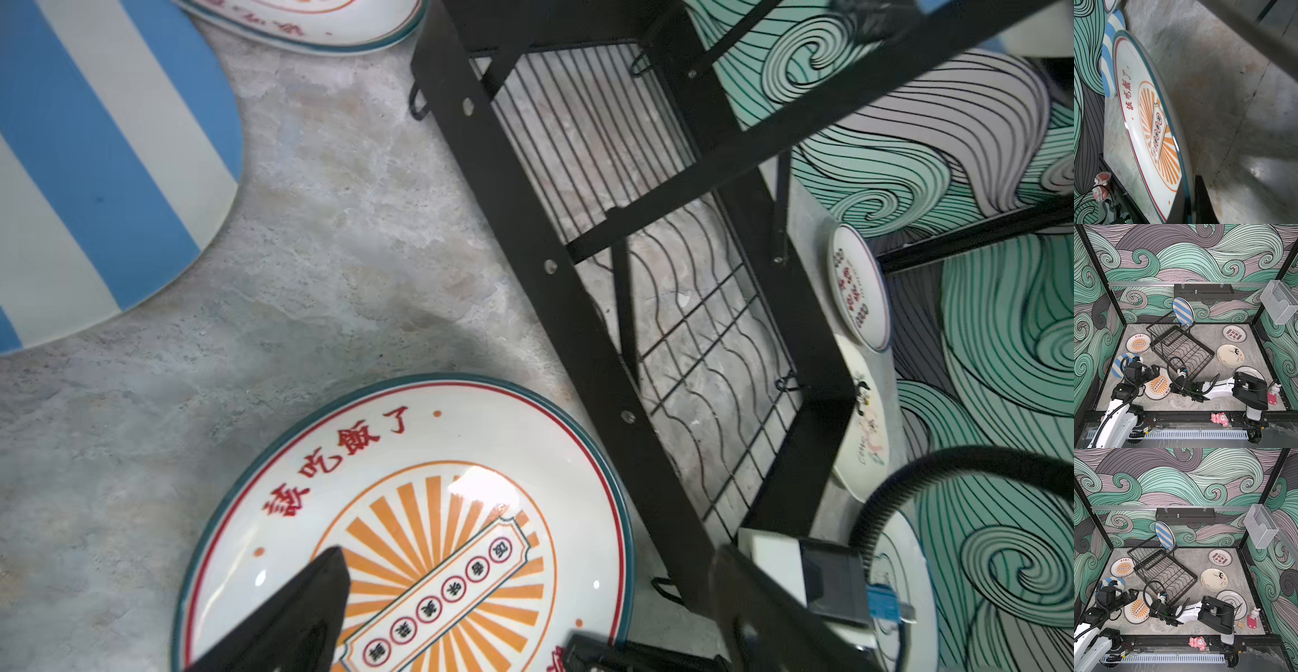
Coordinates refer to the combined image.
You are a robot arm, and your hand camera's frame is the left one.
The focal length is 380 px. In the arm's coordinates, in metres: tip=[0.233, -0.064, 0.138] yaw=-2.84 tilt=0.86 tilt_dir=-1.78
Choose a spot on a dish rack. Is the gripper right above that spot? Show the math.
Dish rack: at (552, 274)
Going straight down, the gripper lands at: (418, 511)
Offset right in the image ≈ 0.062 m
Offset up in the image ≈ 0.118 m
Image right, in the arm's axes = (cos(yaw), sin(yaw)) = (cos(-2.84), sin(-2.84)) = (-0.955, -0.297)
Image up, in the arm's axes = (-sin(yaw), cos(yaw)) = (0.297, -0.955)
Move = offset right · image right + offset up · image up = 0.062 · (-0.955, -0.297) + 0.118 · (0.297, -0.955) = (-0.024, -0.131) m
Goal = tip + move = (0.233, -0.064) + (-0.024, -0.131) = (0.209, -0.195) m
Distance to move = √((-0.024)² + (-0.131)²) = 0.133 m
Lined up (within 0.02 m)? 0.133 ≥ 0.02, so no
